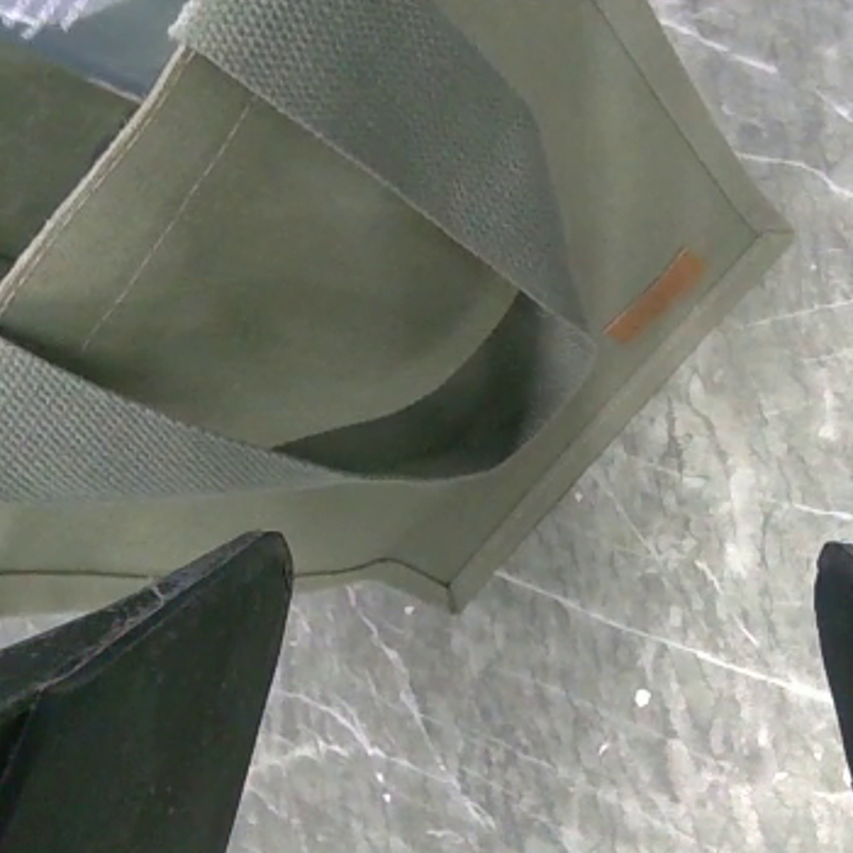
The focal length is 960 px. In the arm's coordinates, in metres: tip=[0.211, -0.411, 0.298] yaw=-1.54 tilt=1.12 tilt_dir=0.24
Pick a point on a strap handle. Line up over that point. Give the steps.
Strap handle: at (303, 8)
Going straight down, the gripper lands at: (845, 609)
Error right in the picture ≈ -0.053 m
Error up in the picture ≈ 0.108 m
Picture right, in the arm's axes = (cos(yaw), sin(yaw)) = (cos(-1.54), sin(-1.54)) = (0.031, -1.000)
Picture up, in the arm's axes = (-sin(yaw), cos(yaw)) = (1.000, 0.031)
Move = error right × picture right + error up × picture up = -0.053 × (0.031, -1.000) + 0.108 × (1.000, 0.031) = (0.106, 0.056) m
New position = tip + move = (0.211, -0.411) + (0.106, 0.056) = (0.317, -0.355) m
Length of the move = √(0.106² + 0.056²) = 0.120 m
Lined up before moving (within 0.02 m)? 0.120 ≥ 0.02, so no
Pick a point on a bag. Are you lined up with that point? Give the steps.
Bag: at (422, 213)
Going straight down, the gripper lands at: (845, 609)
Error right in the picture ≈ -0.059 m
Error up in the picture ≈ 0.089 m
Picture right, in the arm's axes = (cos(yaw), sin(yaw)) = (cos(-1.54), sin(-1.54)) = (0.031, -1.000)
Picture up, in the arm's axes = (-sin(yaw), cos(yaw)) = (1.000, 0.031)
Move = error right × picture right + error up × picture up = -0.059 × (0.031, -1.000) + 0.089 × (1.000, 0.031) = (0.087, 0.062) m
New position = tip + move = (0.211, -0.411) + (0.087, 0.062) = (0.298, -0.349) m
Length of the move = √(0.087² + 0.062²) = 0.107 m
Lined up (within 0.02 m)? 0.107 ≥ 0.02, so no
